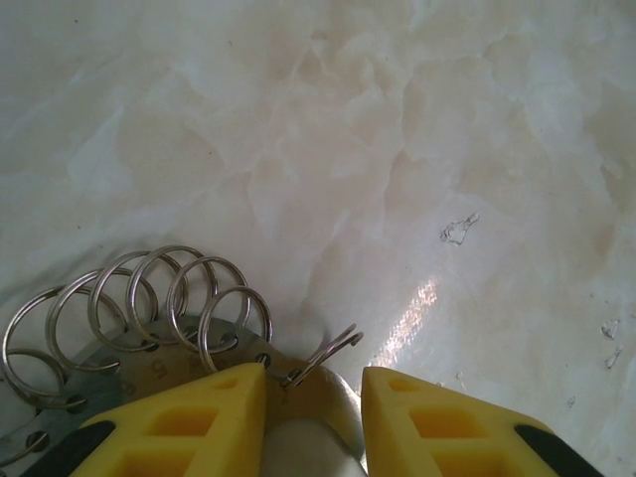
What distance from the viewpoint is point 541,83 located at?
14.4cm

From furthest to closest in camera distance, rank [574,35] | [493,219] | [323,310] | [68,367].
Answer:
[574,35]
[493,219]
[323,310]
[68,367]

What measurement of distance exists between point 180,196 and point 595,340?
146 mm

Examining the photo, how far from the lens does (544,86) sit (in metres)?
0.144

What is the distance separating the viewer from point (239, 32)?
10.9cm

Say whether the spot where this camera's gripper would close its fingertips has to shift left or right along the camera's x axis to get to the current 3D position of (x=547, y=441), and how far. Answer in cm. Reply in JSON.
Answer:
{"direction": "right", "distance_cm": 3.6}

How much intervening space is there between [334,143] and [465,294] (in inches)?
2.43

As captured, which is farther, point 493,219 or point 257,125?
point 493,219

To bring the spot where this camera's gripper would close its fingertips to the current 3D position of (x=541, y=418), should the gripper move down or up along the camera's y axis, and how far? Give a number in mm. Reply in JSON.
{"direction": "down", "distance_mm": 23}

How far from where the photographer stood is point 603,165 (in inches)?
5.85

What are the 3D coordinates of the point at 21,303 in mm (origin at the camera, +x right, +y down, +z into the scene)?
(-64, 14, 86)

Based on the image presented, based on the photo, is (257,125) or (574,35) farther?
(574,35)

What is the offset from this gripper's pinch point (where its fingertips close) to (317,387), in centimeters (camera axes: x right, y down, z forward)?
(0.1, 0.4, 0.9)

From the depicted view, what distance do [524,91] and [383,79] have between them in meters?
0.058

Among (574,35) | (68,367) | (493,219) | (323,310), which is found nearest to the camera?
(68,367)

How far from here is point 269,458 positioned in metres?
0.098

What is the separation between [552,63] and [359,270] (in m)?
0.114

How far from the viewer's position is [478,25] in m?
0.138

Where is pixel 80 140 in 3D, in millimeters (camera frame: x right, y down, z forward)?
(-55, -24, 93)

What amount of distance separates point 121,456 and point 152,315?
0.040 meters

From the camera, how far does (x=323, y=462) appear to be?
10.1cm

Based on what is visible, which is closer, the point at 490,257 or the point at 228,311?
the point at 228,311

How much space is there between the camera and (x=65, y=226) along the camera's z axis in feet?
0.295

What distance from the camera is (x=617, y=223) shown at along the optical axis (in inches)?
5.79

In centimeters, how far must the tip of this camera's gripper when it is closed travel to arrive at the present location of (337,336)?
1.7

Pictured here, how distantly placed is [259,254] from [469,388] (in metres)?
0.075

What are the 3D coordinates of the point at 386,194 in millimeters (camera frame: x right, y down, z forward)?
(22, -14, 117)
